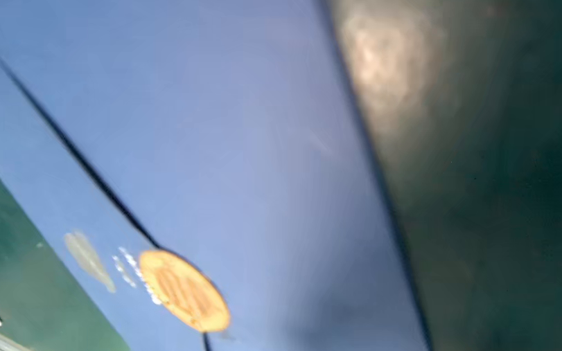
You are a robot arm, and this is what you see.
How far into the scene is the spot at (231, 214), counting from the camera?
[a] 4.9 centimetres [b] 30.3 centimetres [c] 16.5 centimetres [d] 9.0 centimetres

d

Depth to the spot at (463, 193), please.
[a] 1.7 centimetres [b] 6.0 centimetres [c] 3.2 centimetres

b

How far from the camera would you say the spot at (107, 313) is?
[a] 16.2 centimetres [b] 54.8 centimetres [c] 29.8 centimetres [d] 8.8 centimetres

a

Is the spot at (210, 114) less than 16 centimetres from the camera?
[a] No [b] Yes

b

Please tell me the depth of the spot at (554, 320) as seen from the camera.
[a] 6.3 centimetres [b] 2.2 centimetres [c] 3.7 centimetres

a

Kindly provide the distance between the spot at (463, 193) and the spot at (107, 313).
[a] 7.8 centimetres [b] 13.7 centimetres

b

